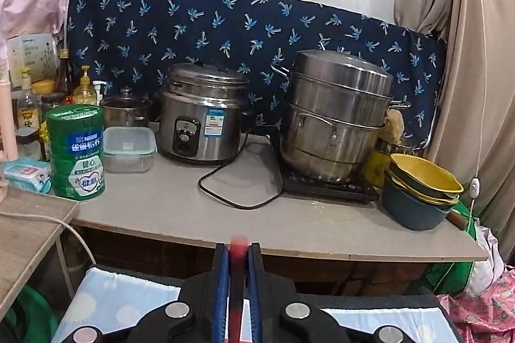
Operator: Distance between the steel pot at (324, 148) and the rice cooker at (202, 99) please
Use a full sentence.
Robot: The straight-line distance between the steel pot at (324, 148) and the rice cooker at (202, 99) is 33.4 centimetres.
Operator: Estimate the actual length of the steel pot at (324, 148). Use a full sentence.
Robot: The length of the steel pot at (324, 148) is about 24.4 centimetres.
